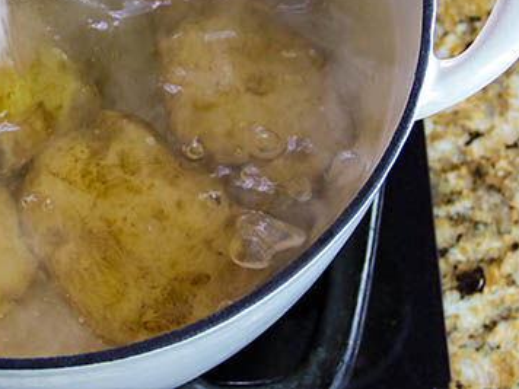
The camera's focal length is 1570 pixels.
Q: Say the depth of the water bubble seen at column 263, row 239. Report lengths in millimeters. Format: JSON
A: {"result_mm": 525}
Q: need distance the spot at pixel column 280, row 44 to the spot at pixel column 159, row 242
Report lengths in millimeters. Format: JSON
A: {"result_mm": 90}
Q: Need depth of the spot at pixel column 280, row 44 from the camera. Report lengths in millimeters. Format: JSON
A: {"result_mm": 558}
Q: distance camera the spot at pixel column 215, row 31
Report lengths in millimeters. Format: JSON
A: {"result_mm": 561}
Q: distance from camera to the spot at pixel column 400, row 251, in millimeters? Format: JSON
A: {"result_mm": 568}
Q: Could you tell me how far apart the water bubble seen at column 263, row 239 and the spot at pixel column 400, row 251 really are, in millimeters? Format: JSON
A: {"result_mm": 70}
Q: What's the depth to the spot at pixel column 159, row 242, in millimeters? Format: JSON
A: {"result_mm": 517}
